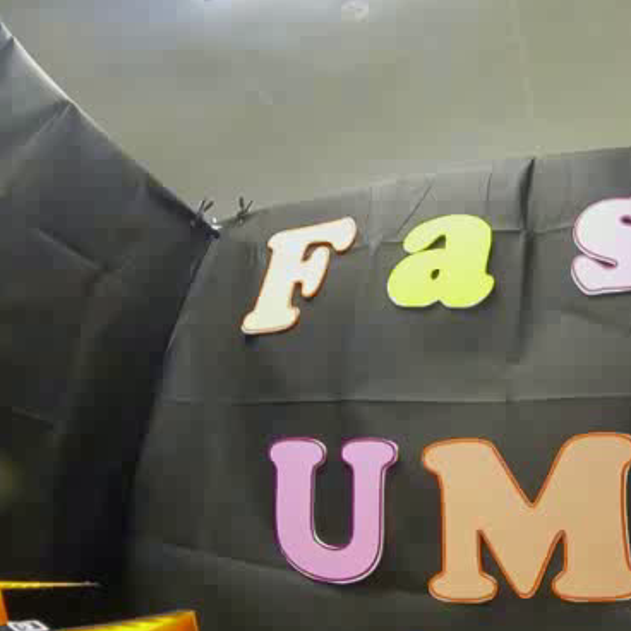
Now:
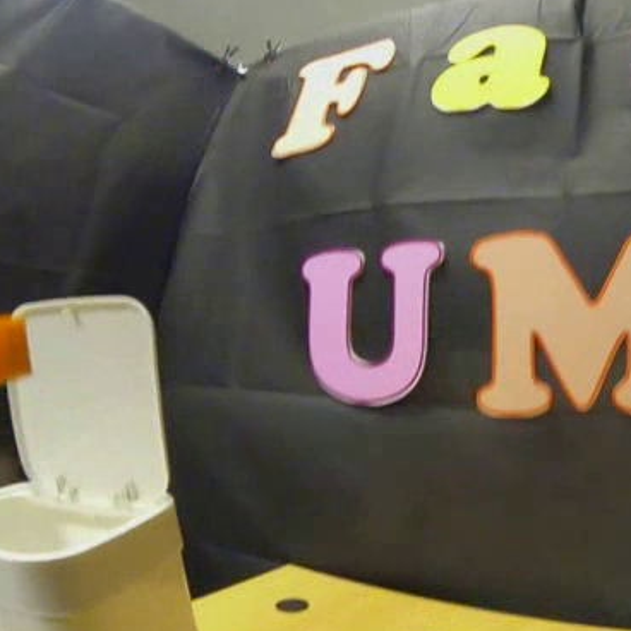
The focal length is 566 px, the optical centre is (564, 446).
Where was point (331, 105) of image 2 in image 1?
[297, 285]
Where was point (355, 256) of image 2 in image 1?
[318, 447]
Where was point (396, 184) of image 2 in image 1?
[355, 378]
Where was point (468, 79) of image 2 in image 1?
[421, 273]
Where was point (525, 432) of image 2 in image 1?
[475, 614]
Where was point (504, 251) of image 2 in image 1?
[451, 456]
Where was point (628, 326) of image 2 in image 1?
[564, 526]
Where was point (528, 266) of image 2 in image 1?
[473, 471]
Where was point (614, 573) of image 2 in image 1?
out of view
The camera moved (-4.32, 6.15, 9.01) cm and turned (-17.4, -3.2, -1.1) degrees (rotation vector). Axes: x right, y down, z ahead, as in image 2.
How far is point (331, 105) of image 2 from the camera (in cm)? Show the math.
Match in image 1: (297, 285)
Lens distortion: too large to triangulate
Estimated depth ≈ 90.0 cm
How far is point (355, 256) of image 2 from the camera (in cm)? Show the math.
Match in image 1: (318, 447)
Lens distortion: too large to triangulate
Estimated depth ≈ 90.3 cm
